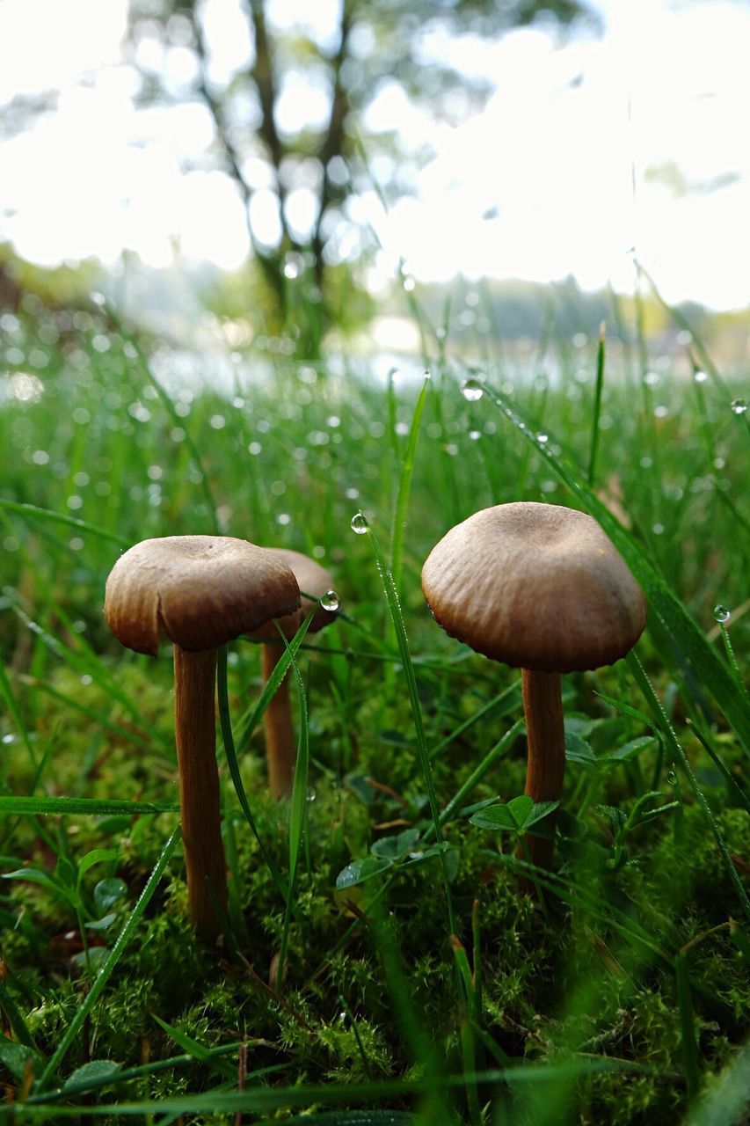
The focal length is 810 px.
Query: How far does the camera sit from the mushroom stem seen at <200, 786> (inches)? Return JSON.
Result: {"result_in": 5.4}
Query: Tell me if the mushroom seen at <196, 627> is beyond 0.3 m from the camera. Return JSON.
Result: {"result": false}
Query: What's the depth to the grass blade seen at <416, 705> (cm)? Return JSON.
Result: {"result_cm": 12.6}
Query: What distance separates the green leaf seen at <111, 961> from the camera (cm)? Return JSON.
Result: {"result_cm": 11.5}
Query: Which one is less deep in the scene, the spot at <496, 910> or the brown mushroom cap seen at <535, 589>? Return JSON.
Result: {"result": "brown mushroom cap seen at <535, 589>"}
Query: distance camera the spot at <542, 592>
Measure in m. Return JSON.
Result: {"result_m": 0.113}
